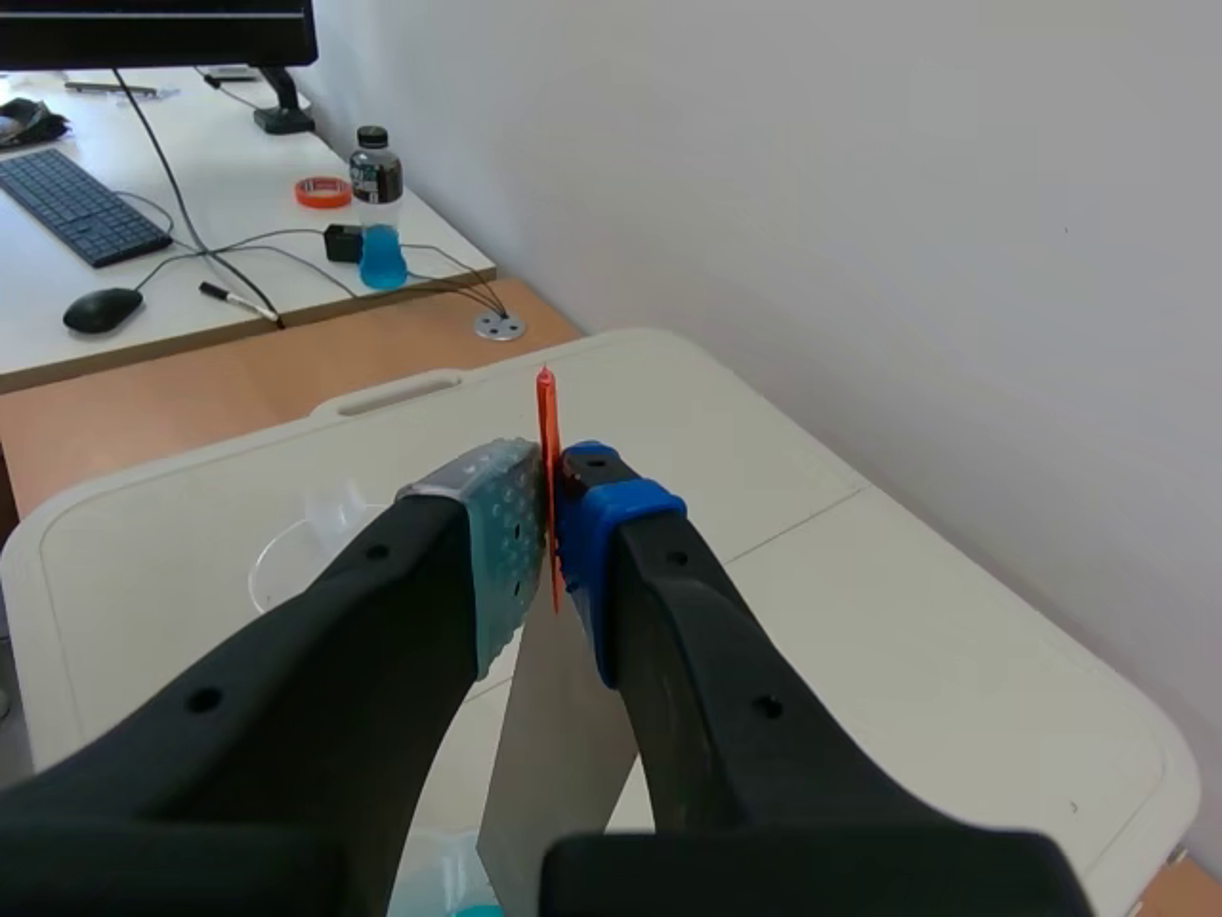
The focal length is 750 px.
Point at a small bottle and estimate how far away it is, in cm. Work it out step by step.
Position in the image: (375, 167)
Edges: (373, 126), (382, 288)
Size in the image = sqrt((382 - 373)^2 + (288 - 126)^2) = 162 px
True size: about 22.6 cm
Depth = focal length * true size / size in the image = 750 * 22.6 / 162 = 104.6 cm
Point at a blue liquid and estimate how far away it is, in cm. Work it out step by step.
Position in the image: (384, 268)
Edges: (383, 226), (383, 289)
Size in the image = 289 - 226 = 63 px
True size: about 9.1 cm
Depth = focal length * true size / size in the image = 750 * 9.1 / 63 = 108.3 cm
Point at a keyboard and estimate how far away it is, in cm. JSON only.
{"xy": [62, 195], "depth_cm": 116.2}
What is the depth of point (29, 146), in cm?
130.0
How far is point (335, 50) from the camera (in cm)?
146.3
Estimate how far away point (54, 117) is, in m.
1.34
